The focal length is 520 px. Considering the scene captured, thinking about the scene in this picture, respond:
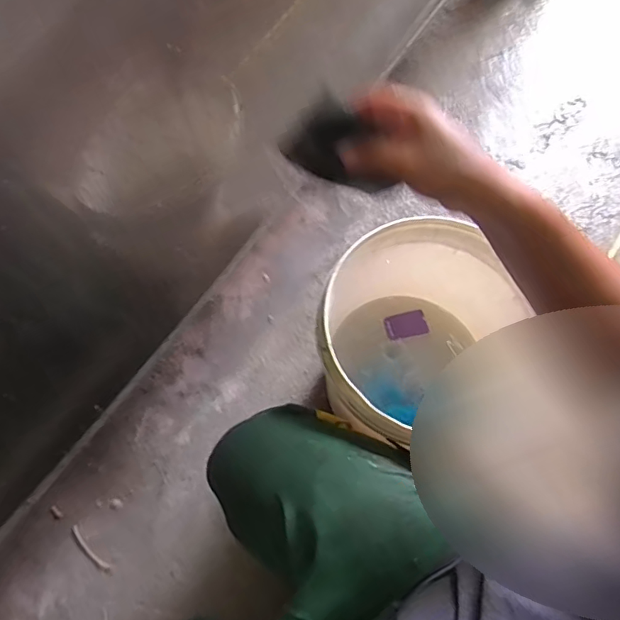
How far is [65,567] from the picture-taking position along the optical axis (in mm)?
911

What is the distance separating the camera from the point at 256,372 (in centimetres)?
102.3

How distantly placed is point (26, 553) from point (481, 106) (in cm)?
135.2

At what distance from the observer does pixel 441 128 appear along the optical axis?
1.331 ft

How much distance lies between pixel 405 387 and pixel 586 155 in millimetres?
749

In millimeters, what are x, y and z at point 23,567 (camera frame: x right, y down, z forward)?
(-500, 449, 906)

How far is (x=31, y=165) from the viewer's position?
322 mm

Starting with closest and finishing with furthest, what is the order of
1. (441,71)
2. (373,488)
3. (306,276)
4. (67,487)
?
(373,488) → (67,487) → (306,276) → (441,71)

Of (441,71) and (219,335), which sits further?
(441,71)

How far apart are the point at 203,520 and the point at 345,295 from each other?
44.6cm

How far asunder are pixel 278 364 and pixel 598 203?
0.795 metres

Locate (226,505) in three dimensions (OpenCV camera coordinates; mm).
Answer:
(-106, 248, 661)

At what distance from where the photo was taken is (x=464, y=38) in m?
1.317

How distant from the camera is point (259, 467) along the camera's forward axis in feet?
2.041

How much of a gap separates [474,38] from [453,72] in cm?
12.3

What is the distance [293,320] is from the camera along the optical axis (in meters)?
1.075

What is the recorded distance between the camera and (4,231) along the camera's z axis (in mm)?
332

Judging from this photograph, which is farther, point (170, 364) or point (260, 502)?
point (170, 364)

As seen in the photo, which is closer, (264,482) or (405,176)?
(405,176)

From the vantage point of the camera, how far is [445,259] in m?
0.797

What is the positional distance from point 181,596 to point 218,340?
18.04 inches

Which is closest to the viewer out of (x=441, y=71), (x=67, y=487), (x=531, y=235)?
(x=531, y=235)

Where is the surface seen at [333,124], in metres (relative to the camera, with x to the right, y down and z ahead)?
(0.019, -0.151, 0.424)
